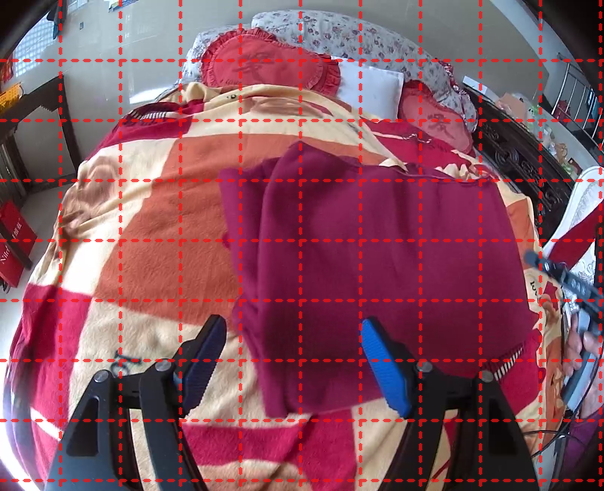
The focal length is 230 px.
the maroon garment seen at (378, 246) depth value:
19.2 cm
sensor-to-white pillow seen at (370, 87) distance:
58.0 cm
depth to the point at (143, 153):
23.7 cm
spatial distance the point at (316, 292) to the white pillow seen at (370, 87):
76.3 cm
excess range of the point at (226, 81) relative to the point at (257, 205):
33.5 cm
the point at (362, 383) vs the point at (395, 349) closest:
The point at (395, 349)
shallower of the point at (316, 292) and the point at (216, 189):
The point at (316, 292)
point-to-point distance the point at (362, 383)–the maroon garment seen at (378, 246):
11.5 cm
